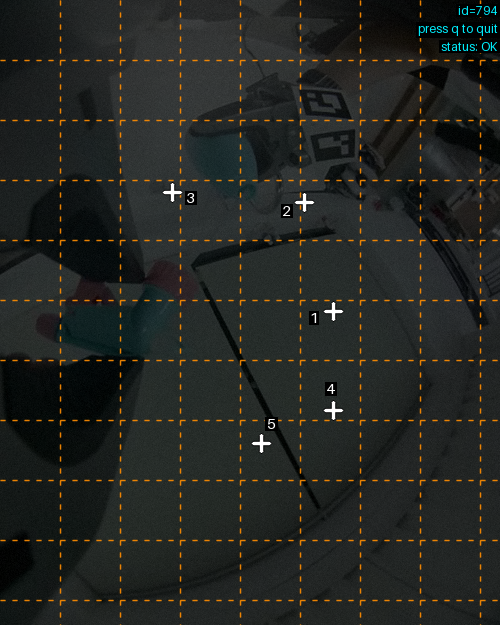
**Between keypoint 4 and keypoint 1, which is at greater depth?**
Keypoint 1

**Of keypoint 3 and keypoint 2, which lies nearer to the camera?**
Keypoint 3

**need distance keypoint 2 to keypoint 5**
About 208.5 centimetres

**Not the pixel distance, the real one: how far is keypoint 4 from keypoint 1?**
About 79.1 centimetres

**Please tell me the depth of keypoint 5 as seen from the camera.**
About 97.1 centimetres

